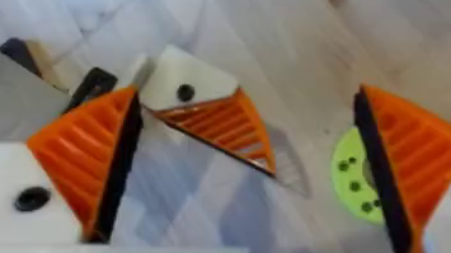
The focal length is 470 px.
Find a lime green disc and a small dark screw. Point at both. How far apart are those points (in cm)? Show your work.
Lime green disc: pixel (355, 190), depth: about 40.0 cm
Small dark screw: pixel (186, 93), depth: about 28.0 cm
Gap across the image: about 15.8 cm
Depth gap = 40.0 - 28.0 = 12.0 cm
Straight-line distance = sqrt(gap across the image^2 + depth gap^2) = sqrt(15.8^2 + 12.0^2) = 19.8 cm
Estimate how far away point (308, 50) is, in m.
0.45
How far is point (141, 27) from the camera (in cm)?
49.1
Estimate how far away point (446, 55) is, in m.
0.42
